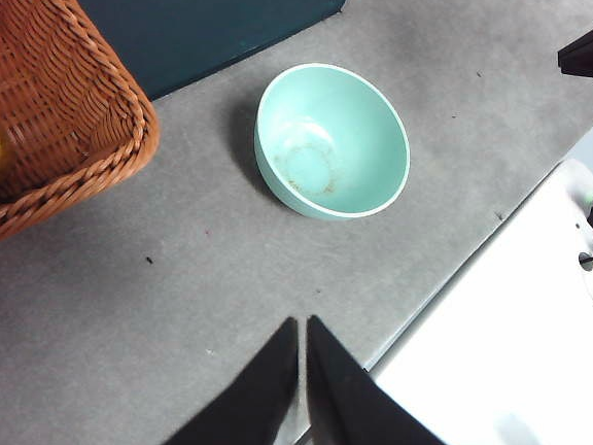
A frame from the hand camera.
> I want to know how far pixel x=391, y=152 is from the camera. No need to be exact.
approximately 37 centimetres
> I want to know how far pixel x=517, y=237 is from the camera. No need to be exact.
approximately 44 centimetres
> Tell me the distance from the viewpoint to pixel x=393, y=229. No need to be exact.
approximately 40 centimetres
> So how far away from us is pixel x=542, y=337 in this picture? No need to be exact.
approximately 42 centimetres
